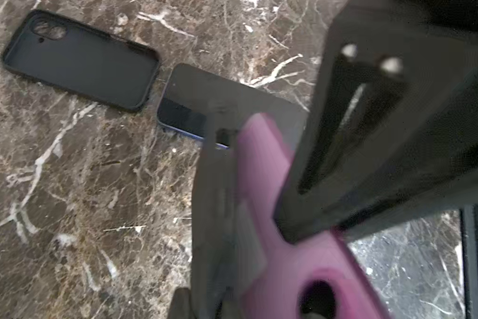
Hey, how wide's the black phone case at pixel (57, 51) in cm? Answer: Approx. 7.4 cm.
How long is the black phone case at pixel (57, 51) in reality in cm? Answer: Approx. 15.4 cm.
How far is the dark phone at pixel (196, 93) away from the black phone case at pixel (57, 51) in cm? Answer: Approx. 14.9 cm.
